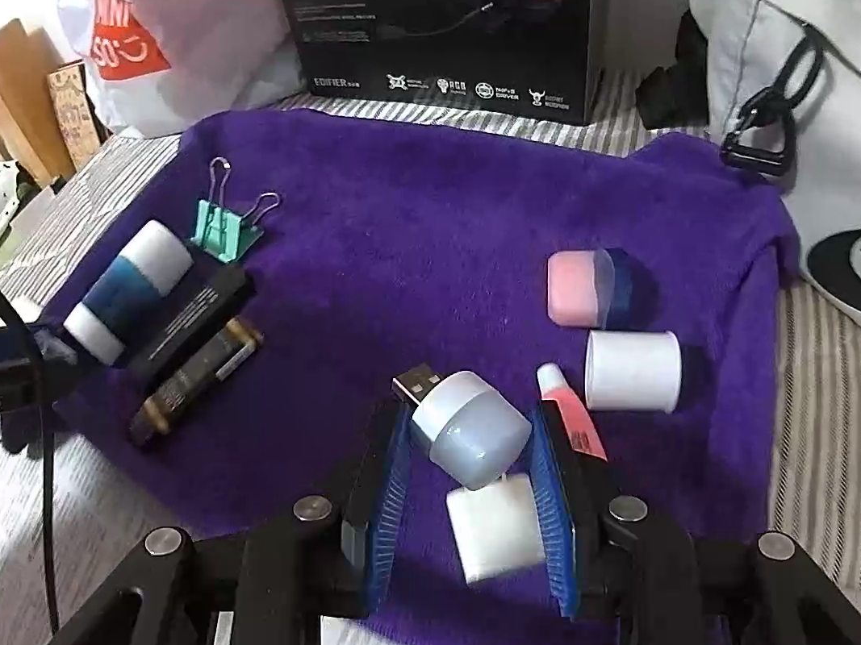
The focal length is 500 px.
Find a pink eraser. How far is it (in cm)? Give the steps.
Position in the image: (570, 276)
Endpoints: (573, 251), (573, 326)
Apparent span = 326 - 251 = 75 px
Actual span ≈ 3.2 cm
Depth = focal length × actual span / apparent span = 500 × 3.2 / 75 = 21.3 cm
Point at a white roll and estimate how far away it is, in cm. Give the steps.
Position in the image: (632, 371)
Endpoints: (632, 410), (633, 332)
Apparent span = √((633 - 632)² + (410 - 332)²) = 78 px
Actual span ≈ 2.7 cm
Depth = focal length × actual span / apparent span = 500 × 2.7 / 78 = 17.3 cm
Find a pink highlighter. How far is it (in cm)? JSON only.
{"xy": [551, 381], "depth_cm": 17.9}
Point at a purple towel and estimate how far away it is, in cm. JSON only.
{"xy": [408, 243], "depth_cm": 23.9}
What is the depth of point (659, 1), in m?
0.287
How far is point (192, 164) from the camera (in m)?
0.268
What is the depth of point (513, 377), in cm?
19.1
